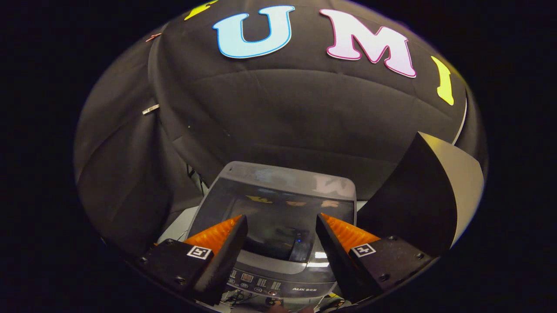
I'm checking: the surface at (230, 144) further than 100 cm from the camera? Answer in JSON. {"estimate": false}
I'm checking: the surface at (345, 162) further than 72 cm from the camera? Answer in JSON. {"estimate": false}
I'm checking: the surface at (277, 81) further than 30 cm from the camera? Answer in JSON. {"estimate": true}
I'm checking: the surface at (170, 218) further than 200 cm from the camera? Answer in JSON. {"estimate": false}
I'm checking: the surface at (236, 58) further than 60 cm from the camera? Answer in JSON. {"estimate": false}
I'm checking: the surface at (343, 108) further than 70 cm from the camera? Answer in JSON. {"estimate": false}
